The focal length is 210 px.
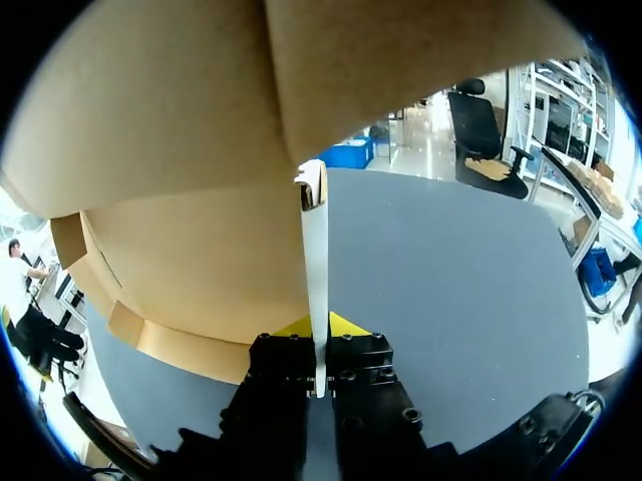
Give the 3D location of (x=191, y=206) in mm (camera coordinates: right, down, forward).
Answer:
(-62, -16, 84)

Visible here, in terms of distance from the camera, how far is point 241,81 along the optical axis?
0.048 m

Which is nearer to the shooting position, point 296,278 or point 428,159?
point 296,278

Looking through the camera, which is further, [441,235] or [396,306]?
[441,235]

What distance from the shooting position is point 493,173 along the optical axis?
3.187 ft

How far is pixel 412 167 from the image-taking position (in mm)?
2047

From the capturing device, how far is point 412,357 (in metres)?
0.175

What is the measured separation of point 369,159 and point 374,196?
210.1 centimetres

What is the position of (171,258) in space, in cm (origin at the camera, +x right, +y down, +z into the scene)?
(-9.2, 1.0, 10.3)

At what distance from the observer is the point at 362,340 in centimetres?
8.2

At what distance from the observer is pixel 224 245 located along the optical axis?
96mm

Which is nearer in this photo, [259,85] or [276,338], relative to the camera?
[259,85]

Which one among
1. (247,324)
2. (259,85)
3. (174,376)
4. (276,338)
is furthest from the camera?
(174,376)

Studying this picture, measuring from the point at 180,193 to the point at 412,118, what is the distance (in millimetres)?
4703

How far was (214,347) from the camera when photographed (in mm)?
137

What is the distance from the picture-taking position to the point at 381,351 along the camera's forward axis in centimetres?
7.4

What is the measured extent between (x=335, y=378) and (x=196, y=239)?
3.60 inches

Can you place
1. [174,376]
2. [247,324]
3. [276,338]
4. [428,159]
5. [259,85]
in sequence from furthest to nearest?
[428,159], [174,376], [247,324], [276,338], [259,85]

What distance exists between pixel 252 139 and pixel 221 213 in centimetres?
3.9

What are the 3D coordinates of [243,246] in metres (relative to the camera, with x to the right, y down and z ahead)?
(-0.038, 0.002, 0.095)

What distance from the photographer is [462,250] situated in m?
0.262

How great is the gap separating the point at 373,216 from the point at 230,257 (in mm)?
287
